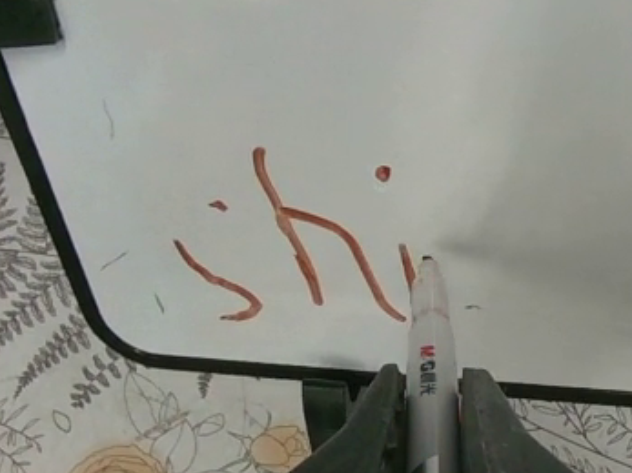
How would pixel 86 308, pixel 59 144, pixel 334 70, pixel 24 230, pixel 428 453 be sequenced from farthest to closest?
pixel 24 230, pixel 86 308, pixel 59 144, pixel 334 70, pixel 428 453

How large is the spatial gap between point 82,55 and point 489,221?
0.361 ft

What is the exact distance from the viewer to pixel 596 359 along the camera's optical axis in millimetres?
214

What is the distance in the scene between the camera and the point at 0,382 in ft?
0.951

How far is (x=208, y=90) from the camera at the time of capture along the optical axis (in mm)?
206

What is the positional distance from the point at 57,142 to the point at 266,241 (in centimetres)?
6.1

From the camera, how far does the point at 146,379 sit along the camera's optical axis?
278 mm

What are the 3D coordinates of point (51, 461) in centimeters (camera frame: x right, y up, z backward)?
(-8.7, -7.6, -27.5)

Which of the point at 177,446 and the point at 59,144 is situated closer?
the point at 59,144

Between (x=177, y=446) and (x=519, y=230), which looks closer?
(x=519, y=230)

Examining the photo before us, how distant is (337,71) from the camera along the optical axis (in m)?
0.193

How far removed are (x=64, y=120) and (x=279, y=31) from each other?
0.068 metres

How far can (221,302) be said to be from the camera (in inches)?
9.53

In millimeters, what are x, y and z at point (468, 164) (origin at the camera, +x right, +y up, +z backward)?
(39, 18, -196)

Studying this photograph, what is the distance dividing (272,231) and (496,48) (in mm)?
81

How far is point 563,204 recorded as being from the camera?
0.636 feet

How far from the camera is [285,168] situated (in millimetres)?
212

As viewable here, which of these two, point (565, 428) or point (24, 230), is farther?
point (24, 230)

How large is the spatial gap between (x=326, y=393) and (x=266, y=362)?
0.023 meters

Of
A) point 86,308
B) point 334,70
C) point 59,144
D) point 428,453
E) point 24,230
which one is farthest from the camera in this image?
point 24,230

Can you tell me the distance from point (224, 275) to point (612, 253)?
110 mm

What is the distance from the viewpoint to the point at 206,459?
26.3 cm

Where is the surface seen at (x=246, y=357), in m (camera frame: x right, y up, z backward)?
(-0.021, -0.038, -0.252)
